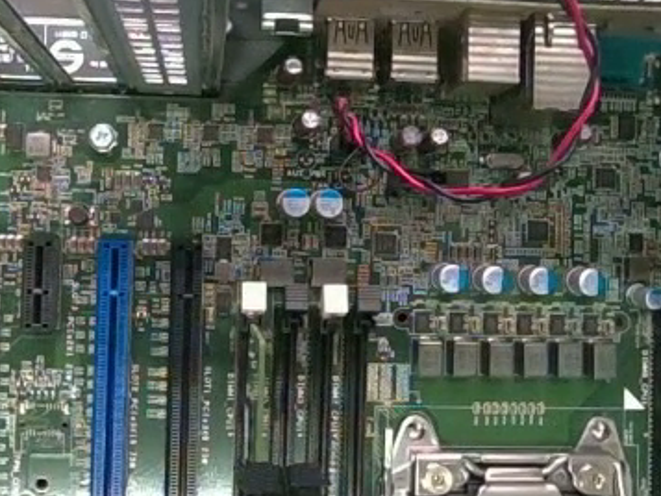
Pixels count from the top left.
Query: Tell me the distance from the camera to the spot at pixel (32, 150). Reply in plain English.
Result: The depth of the spot at pixel (32, 150) is 7.9 inches.
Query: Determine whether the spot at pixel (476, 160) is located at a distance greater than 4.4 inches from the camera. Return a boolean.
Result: true
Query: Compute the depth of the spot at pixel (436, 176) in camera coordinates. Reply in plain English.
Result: In camera coordinates, the spot at pixel (436, 176) has a depth of 8.7 inches.
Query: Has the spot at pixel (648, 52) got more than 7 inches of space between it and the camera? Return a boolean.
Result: true
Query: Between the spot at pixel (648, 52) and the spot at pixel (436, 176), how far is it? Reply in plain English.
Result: The real-world distance between the spot at pixel (436, 176) and the spot at pixel (648, 52) is approximately 2.9 inches.
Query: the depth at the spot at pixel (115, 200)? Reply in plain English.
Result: In this image, the depth of the spot at pixel (115, 200) is roughly 8.1 inches.
